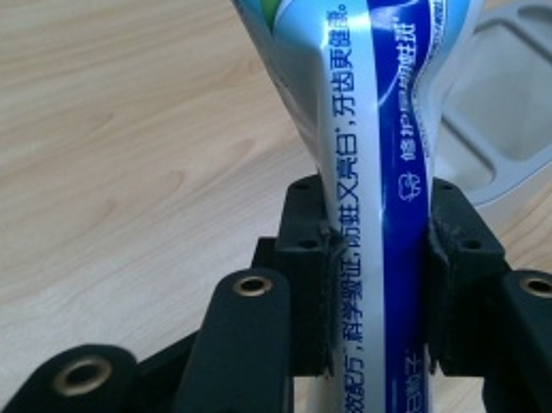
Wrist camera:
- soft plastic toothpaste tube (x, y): (374, 145)
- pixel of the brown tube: no brown tube in this image
